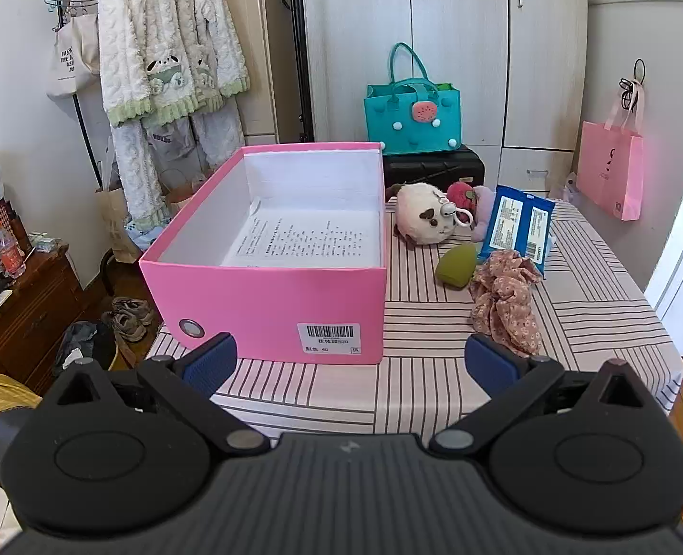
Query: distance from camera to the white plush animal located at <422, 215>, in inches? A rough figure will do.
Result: I'd estimate 16 in.
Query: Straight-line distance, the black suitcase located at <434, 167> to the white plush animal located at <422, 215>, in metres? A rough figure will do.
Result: The distance is about 0.66 m.
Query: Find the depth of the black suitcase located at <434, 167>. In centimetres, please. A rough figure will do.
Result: Close to 99 cm.
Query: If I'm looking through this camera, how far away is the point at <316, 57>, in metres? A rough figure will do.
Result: Depth: 0.98 m.
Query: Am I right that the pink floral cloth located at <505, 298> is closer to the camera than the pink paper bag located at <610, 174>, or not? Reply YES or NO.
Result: YES
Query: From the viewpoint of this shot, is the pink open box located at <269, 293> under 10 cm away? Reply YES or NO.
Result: NO
